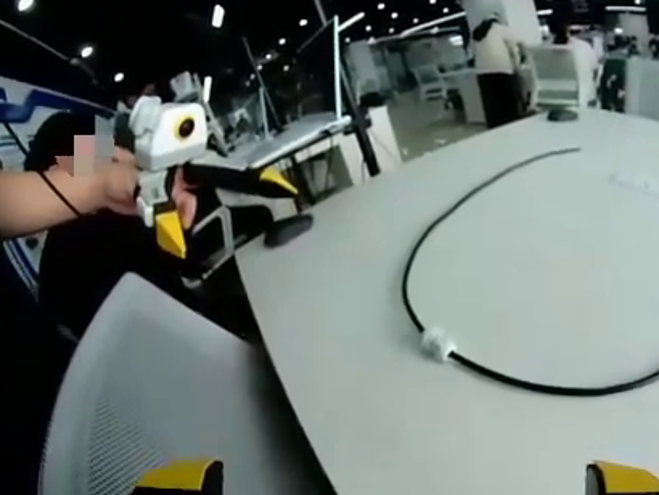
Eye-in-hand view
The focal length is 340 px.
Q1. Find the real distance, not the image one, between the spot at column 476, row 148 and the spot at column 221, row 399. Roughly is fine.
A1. It comes to 29 inches.

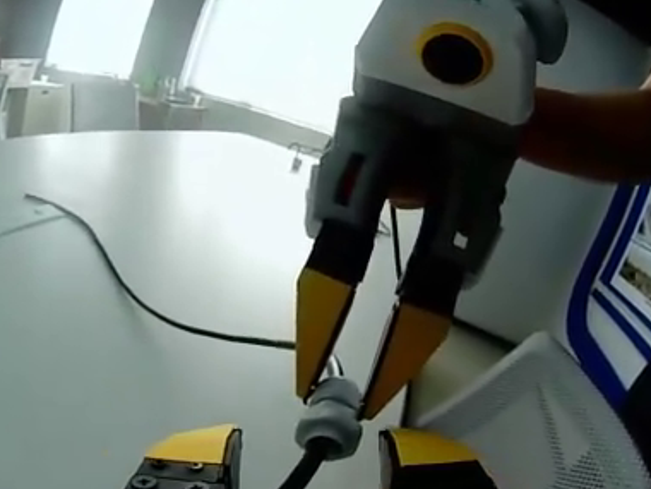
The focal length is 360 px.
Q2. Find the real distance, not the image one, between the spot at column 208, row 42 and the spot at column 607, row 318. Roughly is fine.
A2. It comes to 136 inches.

